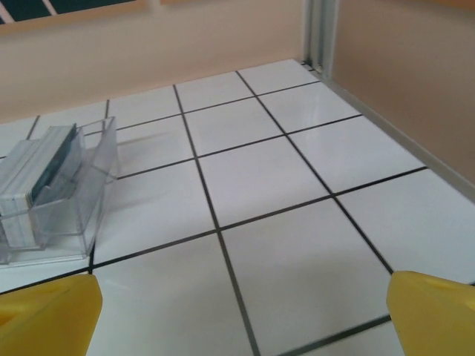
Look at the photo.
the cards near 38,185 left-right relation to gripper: Left.
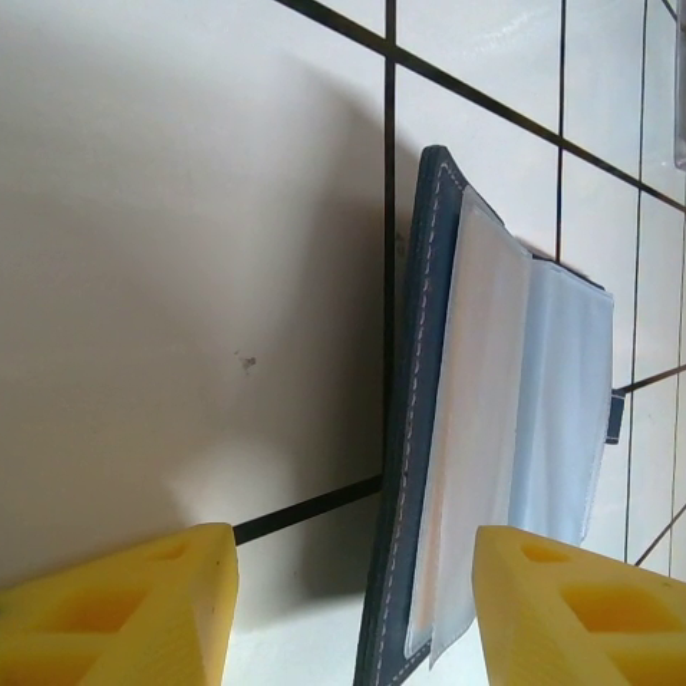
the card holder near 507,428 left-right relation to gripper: Right.
